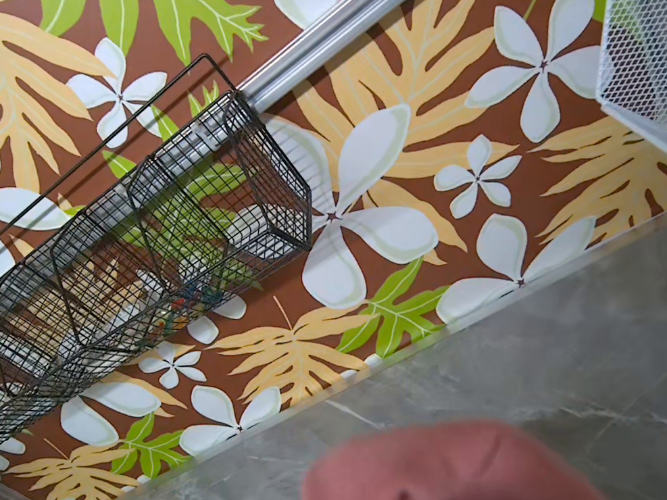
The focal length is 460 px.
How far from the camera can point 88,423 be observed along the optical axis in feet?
2.483

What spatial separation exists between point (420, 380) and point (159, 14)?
491 mm

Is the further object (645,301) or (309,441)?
(309,441)

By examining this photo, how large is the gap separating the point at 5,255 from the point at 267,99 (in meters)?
0.399

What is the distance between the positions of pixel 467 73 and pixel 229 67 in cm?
24.4

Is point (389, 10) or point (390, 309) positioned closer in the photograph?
point (389, 10)

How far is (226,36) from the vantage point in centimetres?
44.9

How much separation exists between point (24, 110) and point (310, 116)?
300mm

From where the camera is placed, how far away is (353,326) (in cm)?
65.5

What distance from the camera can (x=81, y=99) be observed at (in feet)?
1.557

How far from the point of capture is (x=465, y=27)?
45.4 cm

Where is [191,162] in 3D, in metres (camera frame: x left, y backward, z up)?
(0.150, -0.483, 0.086)

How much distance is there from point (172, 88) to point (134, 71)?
3.9cm

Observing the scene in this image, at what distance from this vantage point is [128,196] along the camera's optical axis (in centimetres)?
48.6

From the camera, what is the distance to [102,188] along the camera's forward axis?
20.83 inches

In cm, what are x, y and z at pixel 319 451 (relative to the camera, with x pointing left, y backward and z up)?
(1.9, -61.2, -25.6)

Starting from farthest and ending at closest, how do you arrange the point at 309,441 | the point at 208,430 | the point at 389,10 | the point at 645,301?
the point at 208,430
the point at 309,441
the point at 645,301
the point at 389,10

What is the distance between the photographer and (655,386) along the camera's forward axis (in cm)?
42.6

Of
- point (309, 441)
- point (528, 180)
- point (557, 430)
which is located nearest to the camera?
point (557, 430)

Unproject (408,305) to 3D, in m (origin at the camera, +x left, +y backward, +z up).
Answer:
(-0.105, -0.639, -0.074)

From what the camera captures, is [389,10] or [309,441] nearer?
[389,10]

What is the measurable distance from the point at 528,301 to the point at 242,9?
1.491ft

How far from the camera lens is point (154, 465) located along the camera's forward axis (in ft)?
2.689
